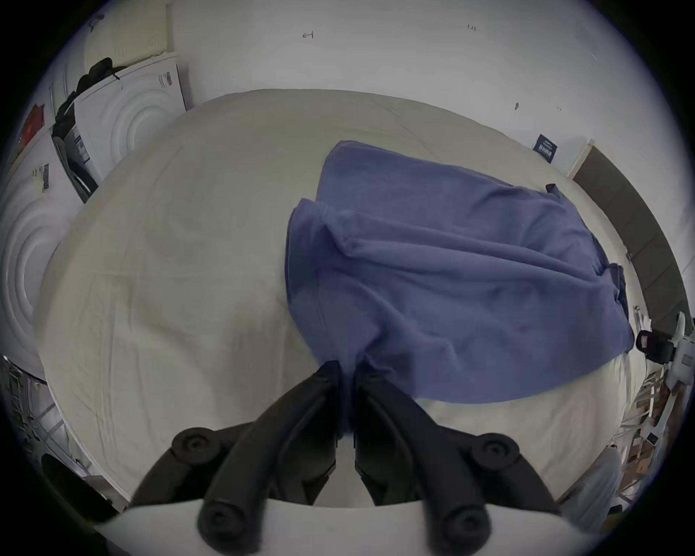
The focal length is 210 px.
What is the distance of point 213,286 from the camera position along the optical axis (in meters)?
0.13

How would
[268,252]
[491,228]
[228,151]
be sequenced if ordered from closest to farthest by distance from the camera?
[268,252] → [491,228] → [228,151]

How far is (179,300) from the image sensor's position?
121mm

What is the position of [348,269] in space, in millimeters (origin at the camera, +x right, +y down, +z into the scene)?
(0, -7, 152)

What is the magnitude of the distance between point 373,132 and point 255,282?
30.9 centimetres

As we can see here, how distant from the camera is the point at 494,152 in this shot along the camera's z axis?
367mm

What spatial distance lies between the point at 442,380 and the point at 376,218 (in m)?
0.14

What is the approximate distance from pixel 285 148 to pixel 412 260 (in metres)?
0.22

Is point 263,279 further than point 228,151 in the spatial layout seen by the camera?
No

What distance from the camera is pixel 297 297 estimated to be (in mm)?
135

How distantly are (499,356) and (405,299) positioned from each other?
102 millimetres

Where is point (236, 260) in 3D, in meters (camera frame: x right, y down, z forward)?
(-0.085, -0.014, 0.142)

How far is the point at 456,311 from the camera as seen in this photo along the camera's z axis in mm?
147

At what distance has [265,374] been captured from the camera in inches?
4.20

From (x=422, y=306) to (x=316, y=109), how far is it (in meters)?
0.47

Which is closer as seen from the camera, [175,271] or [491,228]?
[175,271]

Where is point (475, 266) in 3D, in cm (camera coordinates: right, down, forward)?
(10.7, -1.0, 15.3)

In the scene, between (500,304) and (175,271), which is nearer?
(175,271)

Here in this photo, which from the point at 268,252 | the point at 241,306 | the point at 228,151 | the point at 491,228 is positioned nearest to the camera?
the point at 241,306

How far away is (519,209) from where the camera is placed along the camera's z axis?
0.658 feet

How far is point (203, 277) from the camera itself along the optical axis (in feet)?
0.43

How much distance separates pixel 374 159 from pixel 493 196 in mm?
161

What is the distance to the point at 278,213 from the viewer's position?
16.7 cm
